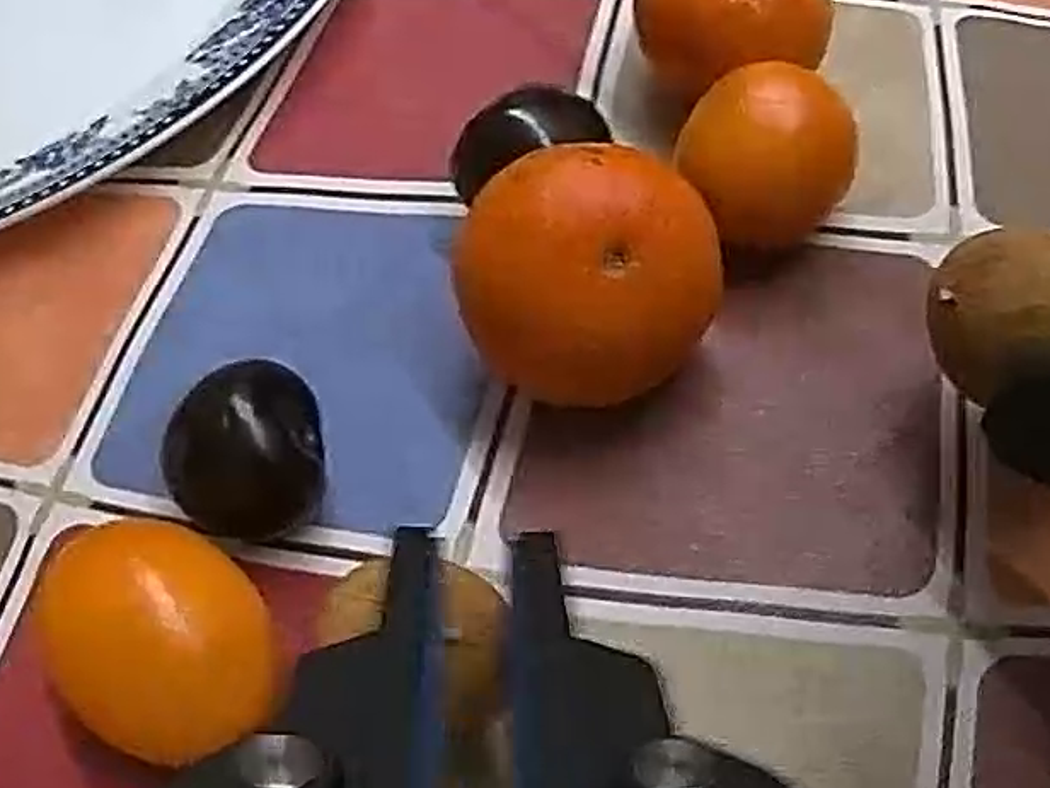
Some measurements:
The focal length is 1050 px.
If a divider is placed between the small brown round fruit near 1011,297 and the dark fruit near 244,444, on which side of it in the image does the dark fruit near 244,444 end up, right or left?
left
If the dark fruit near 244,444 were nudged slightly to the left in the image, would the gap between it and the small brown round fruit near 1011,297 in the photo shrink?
no
